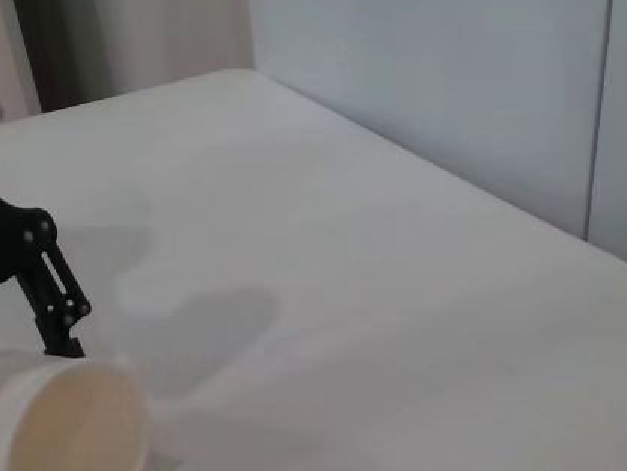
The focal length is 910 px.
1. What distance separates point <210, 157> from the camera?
The picture puts point <210, 157> at a depth of 0.731 metres.
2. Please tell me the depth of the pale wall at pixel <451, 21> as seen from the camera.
The pale wall at pixel <451, 21> appears at a camera distance of 0.642 metres.
